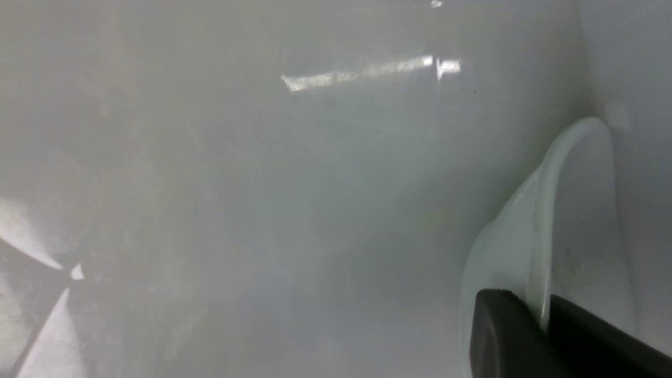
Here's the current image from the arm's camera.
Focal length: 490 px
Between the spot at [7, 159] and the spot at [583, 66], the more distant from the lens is the spot at [583, 66].
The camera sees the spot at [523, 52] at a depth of 23 cm.
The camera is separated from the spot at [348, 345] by 19 cm.
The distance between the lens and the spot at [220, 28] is 19 cm.
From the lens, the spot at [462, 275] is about 21 cm away.
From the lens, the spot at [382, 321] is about 20 cm away.
